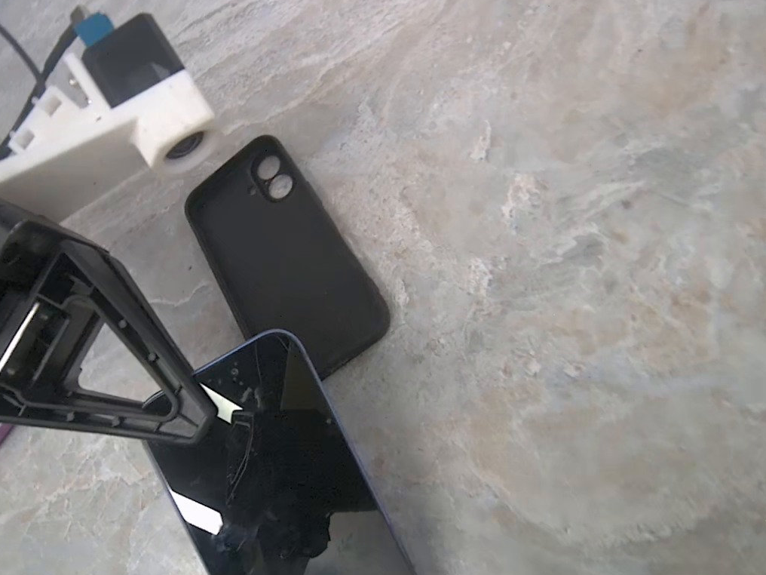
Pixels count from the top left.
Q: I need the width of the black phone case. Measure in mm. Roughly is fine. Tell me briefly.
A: I'd estimate 75 millimetres.
